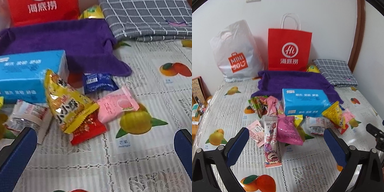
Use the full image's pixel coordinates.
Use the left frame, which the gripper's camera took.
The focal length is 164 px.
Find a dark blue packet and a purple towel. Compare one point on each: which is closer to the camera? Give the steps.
Dark blue packet: pixel (98, 82), depth ≈ 29.8 cm
Purple towel: pixel (60, 42), depth ≈ 43.7 cm
Comparison: 29.8 < 43.7
Answer: dark blue packet
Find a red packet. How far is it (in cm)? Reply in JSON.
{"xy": [87, 129], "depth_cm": 23.0}
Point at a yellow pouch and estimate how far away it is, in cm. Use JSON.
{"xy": [66, 105], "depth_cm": 21.7}
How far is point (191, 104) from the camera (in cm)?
27.6
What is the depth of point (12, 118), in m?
0.239
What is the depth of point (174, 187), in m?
0.171
